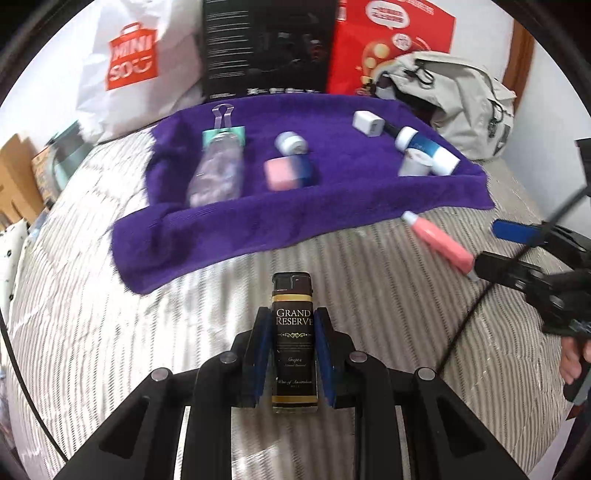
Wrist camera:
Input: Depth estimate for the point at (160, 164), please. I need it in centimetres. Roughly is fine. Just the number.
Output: 15
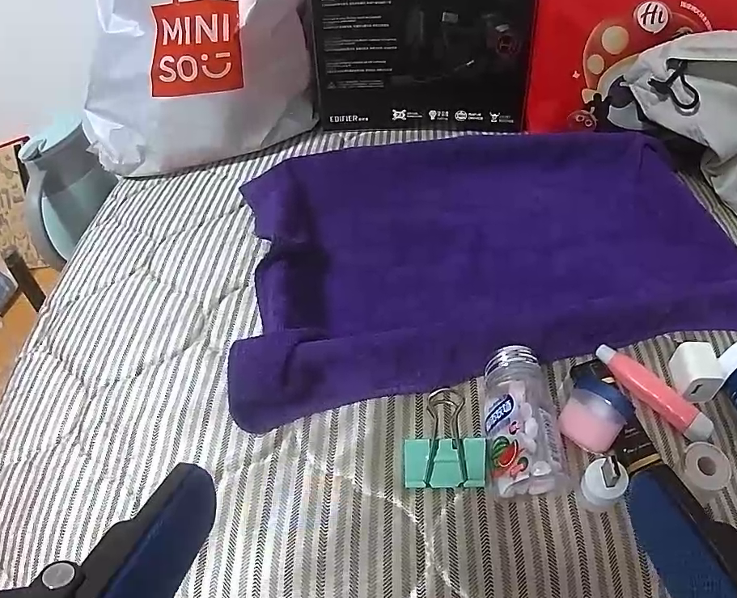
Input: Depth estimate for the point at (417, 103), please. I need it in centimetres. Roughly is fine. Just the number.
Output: 48
